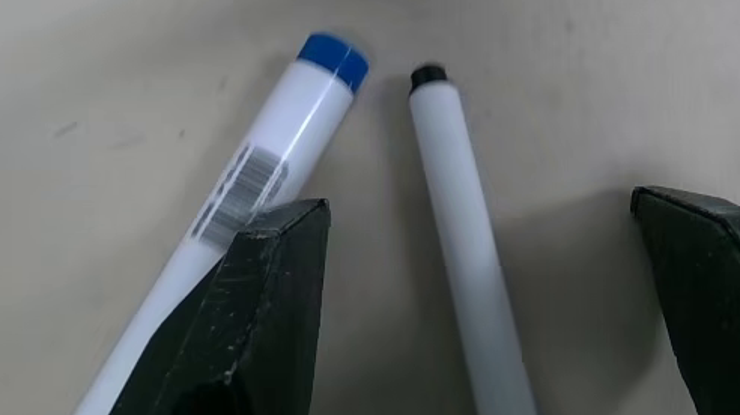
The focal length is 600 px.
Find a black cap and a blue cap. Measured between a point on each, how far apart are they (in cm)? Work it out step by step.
Black cap: pixel (430, 71), depth ~ 11.0 cm
Blue cap: pixel (324, 48), depth ~ 10.9 cm
Difference across the image ~ 2.0 cm
Depth difference = 11.0 - 10.9 = 0.1 cm
Distance = sqrt(difference across the image**2 + depth difference**2) = sqrt(2.0**2 + 0.1**2) = 2.0 cm
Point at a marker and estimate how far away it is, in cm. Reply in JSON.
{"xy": [480, 299], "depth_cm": 9.3}
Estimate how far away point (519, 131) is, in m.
0.11
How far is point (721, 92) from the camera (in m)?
0.12
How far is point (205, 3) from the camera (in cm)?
12.8
